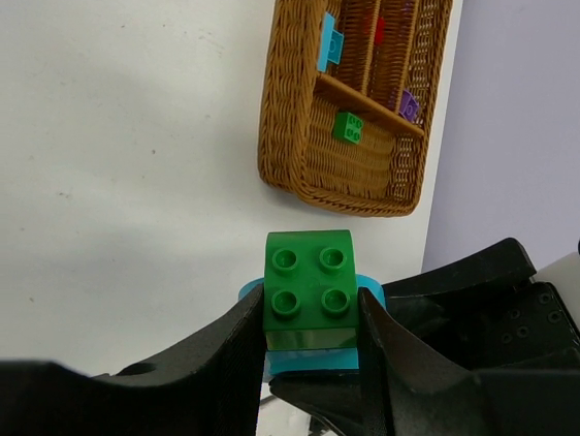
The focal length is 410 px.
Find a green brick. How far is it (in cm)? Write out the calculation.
Pixel: (348, 127)
Opposite edges: (345, 141), (351, 113)
Apparent size = √((351 − 345)² + (141 − 113)²) = 29 px
True size ≈ 3.5 cm
Distance from the camera = focal length × true size / apparent size = 410 × 3.5 / 29 = 49.5 cm
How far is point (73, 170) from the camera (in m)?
0.29
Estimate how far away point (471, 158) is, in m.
0.80
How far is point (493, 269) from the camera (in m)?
0.19
